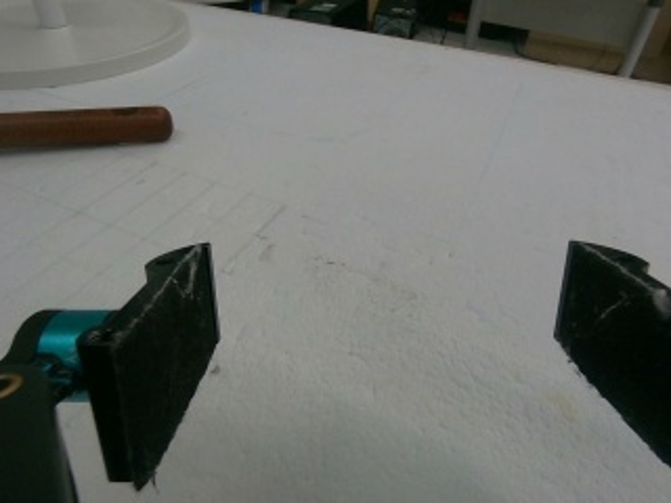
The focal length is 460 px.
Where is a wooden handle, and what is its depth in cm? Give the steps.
Position in the image: (97, 126)
Opposite edges: (32, 111), (34, 145)
Span in the image = sqrt((34 - 32)^2 + (145 - 111)^2) = 34 px
Physical span ≈ 1.7 cm
Depth = focal length * physical span / span in the image = 460 * 1.7 / 34 = 23.0 cm
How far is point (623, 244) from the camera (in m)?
0.194
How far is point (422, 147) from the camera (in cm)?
25.2
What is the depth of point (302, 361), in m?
0.144
